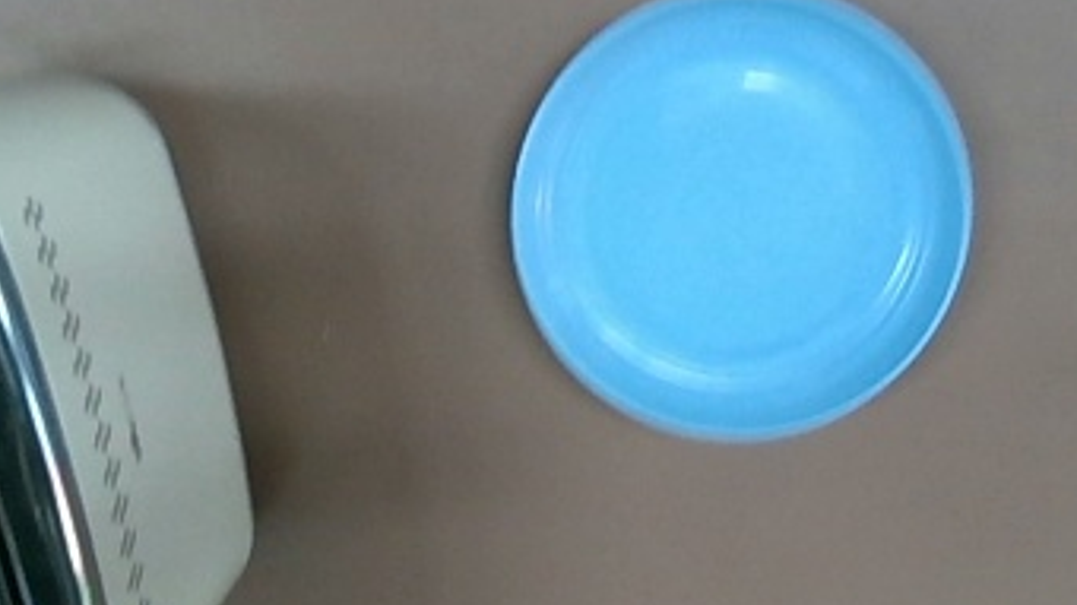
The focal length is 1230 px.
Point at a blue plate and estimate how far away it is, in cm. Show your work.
Location: (742, 182)
Endpoints: (514, 210), (970, 210)
Span in pixels = 970 − 514 = 456 px
Real span ≈ 19.9 cm
Depth = focal length × real span / span in pixels = 1230 × 19.9 / 456 = 53.7 cm
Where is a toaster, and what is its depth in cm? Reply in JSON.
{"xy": [4, 220], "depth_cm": 38.6}
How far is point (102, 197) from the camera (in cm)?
45.6
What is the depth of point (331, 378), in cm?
56.9
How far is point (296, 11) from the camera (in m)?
0.535
